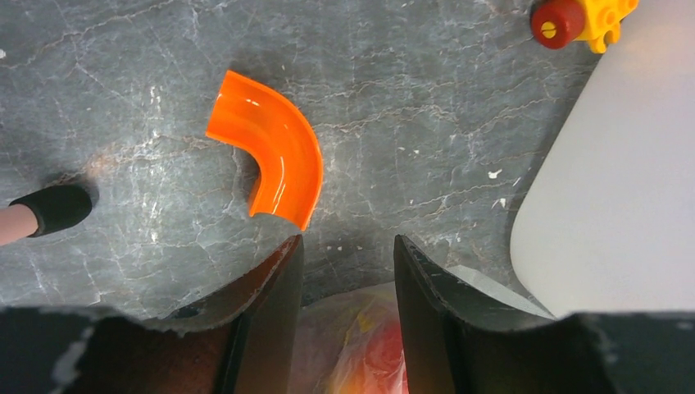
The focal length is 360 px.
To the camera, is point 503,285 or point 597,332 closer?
point 597,332

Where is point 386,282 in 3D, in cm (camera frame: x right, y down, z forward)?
(2.3, 5.9, 24.9)

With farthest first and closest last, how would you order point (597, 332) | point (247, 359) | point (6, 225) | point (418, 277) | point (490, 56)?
point (490, 56) > point (6, 225) > point (418, 277) > point (247, 359) > point (597, 332)

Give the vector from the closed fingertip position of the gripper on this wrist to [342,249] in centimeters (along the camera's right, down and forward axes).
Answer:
(-0.5, 1.4, 7.9)

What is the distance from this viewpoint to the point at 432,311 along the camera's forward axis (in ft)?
0.255

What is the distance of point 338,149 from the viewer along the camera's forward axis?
0.204 m

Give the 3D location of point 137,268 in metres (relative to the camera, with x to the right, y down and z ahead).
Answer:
(-0.117, 0.038, 0.191)

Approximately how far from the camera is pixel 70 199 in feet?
0.516

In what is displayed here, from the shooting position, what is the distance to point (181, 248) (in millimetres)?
195

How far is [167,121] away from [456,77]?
0.161 m

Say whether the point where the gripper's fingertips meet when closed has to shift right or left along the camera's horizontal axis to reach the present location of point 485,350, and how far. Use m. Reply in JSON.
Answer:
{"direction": "right", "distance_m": 0.020}

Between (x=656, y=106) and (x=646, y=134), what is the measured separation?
1.6 centimetres

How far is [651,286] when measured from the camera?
0.171 metres

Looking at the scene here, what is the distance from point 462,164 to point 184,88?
169 millimetres

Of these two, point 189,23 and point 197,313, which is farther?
point 189,23

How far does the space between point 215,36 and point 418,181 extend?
0.459 feet

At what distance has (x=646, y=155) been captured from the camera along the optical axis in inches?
7.24

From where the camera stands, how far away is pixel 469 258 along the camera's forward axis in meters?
0.266

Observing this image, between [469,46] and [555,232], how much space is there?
127mm

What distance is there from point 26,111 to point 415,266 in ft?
0.580

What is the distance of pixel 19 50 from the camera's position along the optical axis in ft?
0.476

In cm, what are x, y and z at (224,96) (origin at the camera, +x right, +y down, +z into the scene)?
(-6.0, -4.7, 16.4)

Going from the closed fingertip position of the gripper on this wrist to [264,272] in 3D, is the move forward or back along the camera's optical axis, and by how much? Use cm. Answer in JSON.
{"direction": "back", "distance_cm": 4.8}

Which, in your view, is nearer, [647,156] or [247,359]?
[247,359]

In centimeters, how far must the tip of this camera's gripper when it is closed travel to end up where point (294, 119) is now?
6.6

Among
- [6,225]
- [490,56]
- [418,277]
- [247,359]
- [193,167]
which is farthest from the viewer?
[490,56]

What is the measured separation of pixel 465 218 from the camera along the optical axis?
0.825ft
